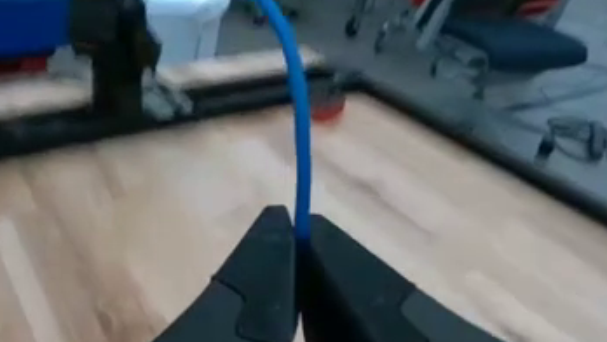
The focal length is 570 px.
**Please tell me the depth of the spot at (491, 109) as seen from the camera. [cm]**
About 273 centimetres from the camera.

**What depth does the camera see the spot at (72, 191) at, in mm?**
I'd estimate 525 millimetres.

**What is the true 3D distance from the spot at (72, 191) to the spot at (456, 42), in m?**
~2.01 metres

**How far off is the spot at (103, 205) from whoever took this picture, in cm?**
I'd say 52 centimetres.

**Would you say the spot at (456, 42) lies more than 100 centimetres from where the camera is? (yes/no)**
yes

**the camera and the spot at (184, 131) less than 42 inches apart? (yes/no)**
yes

